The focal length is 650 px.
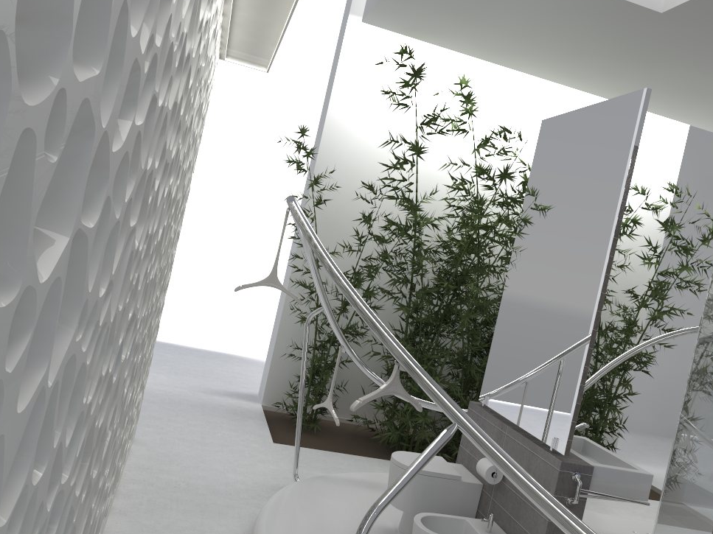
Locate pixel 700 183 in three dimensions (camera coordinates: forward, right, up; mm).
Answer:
(10819, 5694, 1393)

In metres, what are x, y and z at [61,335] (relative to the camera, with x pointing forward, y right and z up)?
(1.08, -0.49, -0.11)

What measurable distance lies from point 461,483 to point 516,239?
1.64 metres

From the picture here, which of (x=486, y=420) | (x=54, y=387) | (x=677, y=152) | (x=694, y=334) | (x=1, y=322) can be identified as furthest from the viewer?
(x=694, y=334)

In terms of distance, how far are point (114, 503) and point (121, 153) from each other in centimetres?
345

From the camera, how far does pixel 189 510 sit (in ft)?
13.7

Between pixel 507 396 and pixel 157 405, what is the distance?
360 cm

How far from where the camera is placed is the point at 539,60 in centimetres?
618

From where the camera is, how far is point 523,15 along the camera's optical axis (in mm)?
5260

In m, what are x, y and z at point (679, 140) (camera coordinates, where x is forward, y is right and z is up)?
(8.14, 4.03, 1.58)

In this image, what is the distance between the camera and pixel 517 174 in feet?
25.2

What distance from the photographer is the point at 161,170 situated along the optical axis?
215 cm

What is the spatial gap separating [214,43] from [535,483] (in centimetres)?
317

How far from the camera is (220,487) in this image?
4.63 meters

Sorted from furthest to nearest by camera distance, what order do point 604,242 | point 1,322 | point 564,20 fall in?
1. point 564,20
2. point 604,242
3. point 1,322

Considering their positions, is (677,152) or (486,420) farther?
(677,152)

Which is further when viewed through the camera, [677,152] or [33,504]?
[677,152]

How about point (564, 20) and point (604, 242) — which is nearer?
point (604, 242)

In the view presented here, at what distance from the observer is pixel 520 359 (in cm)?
408

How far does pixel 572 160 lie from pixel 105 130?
11.4 ft

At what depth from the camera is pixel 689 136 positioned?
10.7 meters

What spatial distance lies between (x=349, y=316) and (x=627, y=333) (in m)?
2.99

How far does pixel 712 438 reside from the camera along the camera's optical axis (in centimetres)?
459
